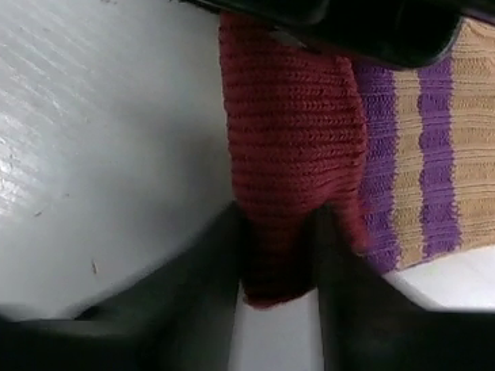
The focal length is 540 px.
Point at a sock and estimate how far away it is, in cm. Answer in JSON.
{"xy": [293, 106], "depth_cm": 13.1}
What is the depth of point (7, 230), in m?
0.14
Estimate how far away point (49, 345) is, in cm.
3.9
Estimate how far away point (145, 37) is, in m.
0.14
